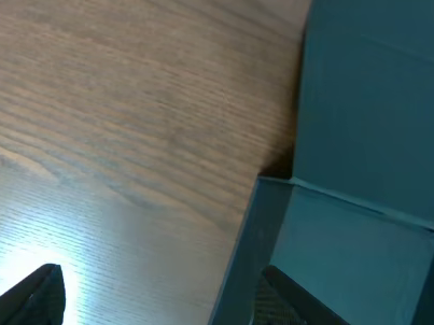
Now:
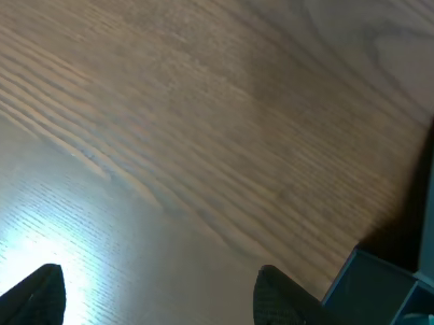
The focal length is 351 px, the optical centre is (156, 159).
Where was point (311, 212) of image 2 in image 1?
[206, 151]
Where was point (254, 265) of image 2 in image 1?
[163, 215]
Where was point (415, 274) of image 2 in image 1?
[291, 180]
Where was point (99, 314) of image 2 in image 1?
hidden
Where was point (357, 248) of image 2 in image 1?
[258, 175]
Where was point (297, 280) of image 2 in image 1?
[208, 220]
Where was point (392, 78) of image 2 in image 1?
[254, 1]
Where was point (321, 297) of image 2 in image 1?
[236, 231]
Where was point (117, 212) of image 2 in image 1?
[15, 194]
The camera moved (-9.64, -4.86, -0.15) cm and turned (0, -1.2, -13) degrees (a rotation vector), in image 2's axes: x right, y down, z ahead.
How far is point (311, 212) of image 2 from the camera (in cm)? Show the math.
Match in image 1: (206, 151)
Lens distortion: small
Corrected for the turn = (206, 151) rotated by (0, 1.2, 13) degrees = (214, 163)
Disparity in x = 214 - 311 = -97 px
Pixels from centre = 214 - 156 = 58 px
Depth = (focal length * move right - pixels from centre * move ahead) / disparity = (351 * (-9.64) - 58 * (-0.15)) / (-97) = (-3383.64 - (-8.7)) / (-97) = -3374.94 / (-97) = 34.8 cm
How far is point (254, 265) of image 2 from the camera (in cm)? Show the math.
Match in image 1: (163, 215)
Lens distortion: small
Corrected for the turn = (163, 215) rotated by (0, 1.2, 13) degrees = (158, 216)
Disparity in x = 158 - 254 = -96 px
Pixels from centre = 158 - 156 = 2 px
Depth = (focal length * move right - pixels from centre * move ahead) / disparity = (351 * (-9.64) - 2 * (-0.15)) / (-96) = (-3383.64 - (-0.3)) / (-96) = -3383.34 / (-96) = 35.2 cm
